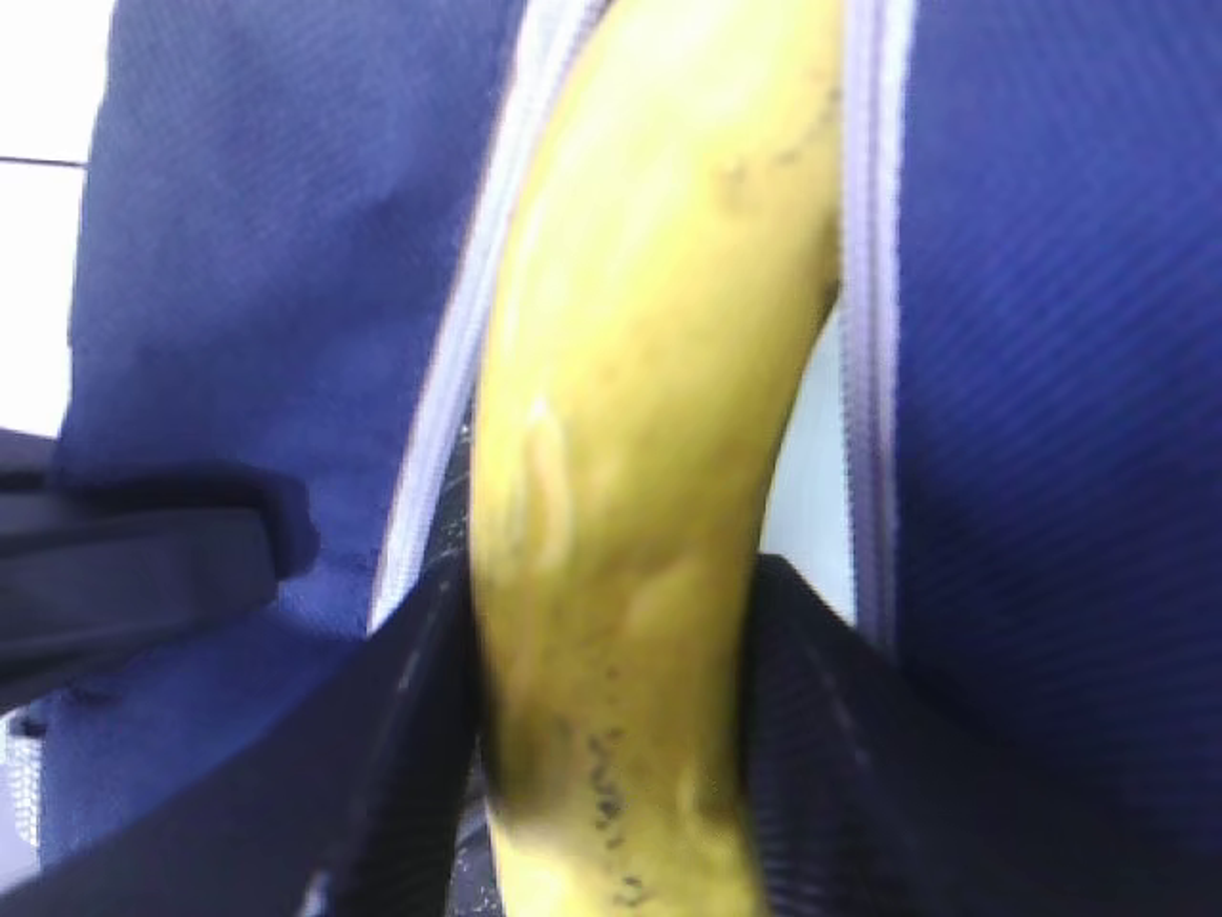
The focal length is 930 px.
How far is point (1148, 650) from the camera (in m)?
0.075
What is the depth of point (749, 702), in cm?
11.0
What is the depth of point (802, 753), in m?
0.090
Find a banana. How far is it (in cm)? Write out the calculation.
Pixel: (640, 480)
Endpoints: (474, 436), (774, 469)
Span in pixels = sqrt((774 - 474)**2 + (469 - 436)**2) = 302 px
Physical span ~ 3.1 cm
Depth = focal length * physical span / span in pixels = 930 * 3.1 / 302 = 9.5 cm
